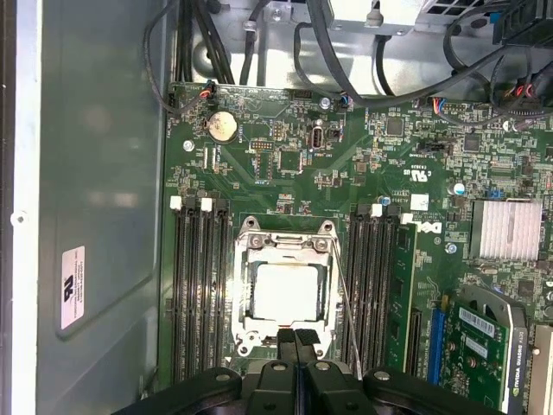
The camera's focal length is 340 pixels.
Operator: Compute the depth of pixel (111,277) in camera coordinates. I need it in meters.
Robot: Pixel (111,277) has a depth from the camera of 0.173 meters.
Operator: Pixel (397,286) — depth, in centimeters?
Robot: Pixel (397,286) appears at a camera distance of 24.2 centimeters.
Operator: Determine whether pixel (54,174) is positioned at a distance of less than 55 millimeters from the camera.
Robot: No
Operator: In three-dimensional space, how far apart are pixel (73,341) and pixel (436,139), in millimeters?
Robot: The distance from pixel (73,341) to pixel (436,139) is 253 millimeters.
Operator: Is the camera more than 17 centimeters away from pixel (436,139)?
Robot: Yes
